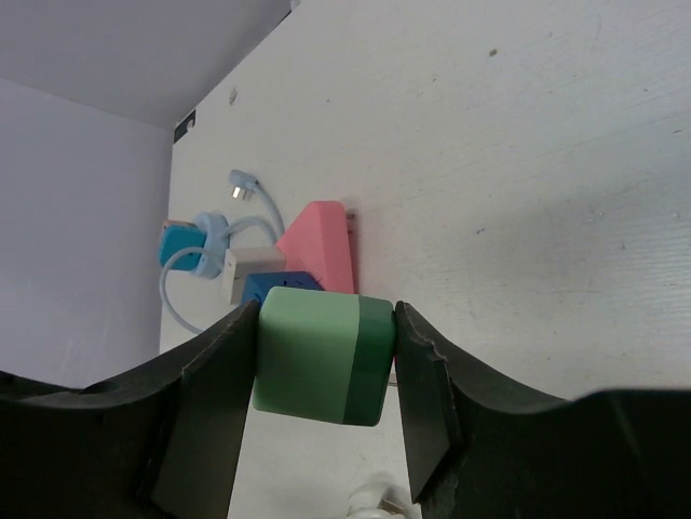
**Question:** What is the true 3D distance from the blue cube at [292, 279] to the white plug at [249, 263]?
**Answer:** About 6.0cm, straight-line.

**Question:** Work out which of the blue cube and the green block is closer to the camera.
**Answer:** That's the green block.

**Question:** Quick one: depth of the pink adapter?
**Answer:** Roughly 39.1cm from the viewpoint.

